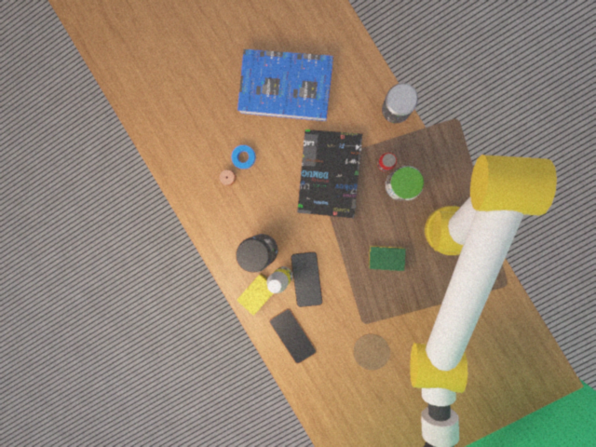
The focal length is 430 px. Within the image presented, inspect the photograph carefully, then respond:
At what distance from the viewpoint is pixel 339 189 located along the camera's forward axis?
3.587 ft

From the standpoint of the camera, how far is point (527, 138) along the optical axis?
6.098 ft

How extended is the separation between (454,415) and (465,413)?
0.198 m

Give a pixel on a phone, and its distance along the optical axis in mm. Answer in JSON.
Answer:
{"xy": [292, 335], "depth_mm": 1142}

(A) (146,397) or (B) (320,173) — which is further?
(A) (146,397)

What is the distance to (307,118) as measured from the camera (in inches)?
43.84

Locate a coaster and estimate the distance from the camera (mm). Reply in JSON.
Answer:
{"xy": [372, 352], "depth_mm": 1126}

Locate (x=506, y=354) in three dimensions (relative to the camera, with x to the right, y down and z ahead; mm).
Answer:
(533, 335, 1092)

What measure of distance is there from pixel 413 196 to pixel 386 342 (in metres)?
0.400

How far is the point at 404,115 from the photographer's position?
0.988m

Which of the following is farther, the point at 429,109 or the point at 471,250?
the point at 429,109

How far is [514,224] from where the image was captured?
708 mm

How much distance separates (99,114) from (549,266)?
2199mm

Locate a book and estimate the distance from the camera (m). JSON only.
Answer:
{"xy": [330, 173], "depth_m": 1.094}

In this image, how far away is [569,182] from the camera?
1849 millimetres

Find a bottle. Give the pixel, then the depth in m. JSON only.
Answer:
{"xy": [279, 279], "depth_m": 1.022}

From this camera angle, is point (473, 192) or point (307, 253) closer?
point (473, 192)

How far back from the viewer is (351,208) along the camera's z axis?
3.584ft

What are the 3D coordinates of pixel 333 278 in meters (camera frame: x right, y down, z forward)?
(0.095, 0.147, 1.131)

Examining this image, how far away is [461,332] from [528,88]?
1461 mm

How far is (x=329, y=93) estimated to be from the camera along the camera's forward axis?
110.8 centimetres
